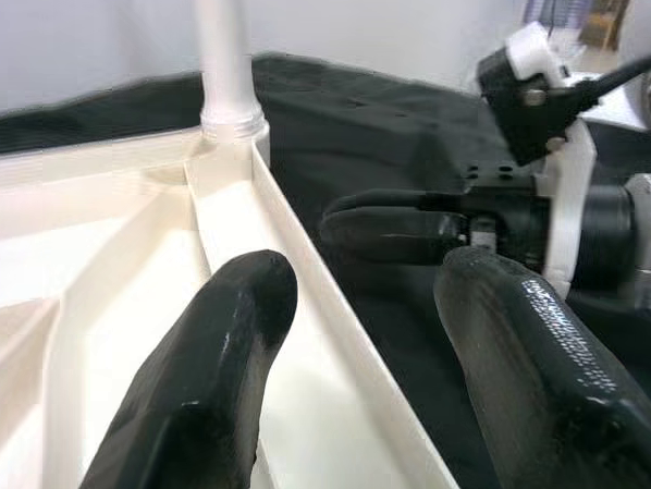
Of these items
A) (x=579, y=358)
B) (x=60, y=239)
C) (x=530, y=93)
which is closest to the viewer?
(x=579, y=358)

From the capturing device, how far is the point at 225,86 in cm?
29.6

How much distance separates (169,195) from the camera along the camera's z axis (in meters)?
0.274

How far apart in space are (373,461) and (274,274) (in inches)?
3.72

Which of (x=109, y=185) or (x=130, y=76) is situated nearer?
(x=109, y=185)

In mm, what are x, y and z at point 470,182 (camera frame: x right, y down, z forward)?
(70, -30, 213)

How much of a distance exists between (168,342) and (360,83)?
48.2cm

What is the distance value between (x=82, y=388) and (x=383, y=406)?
116 mm

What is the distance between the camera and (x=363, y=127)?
0.411m

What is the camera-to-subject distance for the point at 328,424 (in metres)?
0.160

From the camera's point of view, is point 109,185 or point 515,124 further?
point 109,185

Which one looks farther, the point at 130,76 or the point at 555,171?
the point at 130,76

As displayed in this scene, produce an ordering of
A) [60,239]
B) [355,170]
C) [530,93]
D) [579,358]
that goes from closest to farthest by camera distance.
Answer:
[579,358], [530,93], [60,239], [355,170]

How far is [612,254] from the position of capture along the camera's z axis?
0.185 meters

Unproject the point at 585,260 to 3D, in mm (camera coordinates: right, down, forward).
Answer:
(111, 7, 188)

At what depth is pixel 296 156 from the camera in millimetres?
371

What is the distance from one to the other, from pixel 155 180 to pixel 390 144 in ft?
0.660

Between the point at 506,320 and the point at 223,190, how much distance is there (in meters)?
0.248

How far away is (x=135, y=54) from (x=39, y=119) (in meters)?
0.115

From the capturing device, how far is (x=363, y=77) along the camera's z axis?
0.514m

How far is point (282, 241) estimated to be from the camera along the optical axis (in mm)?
239

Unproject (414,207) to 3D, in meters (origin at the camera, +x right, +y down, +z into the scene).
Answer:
(0.045, -0.019, 0.223)

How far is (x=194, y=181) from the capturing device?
0.285 m
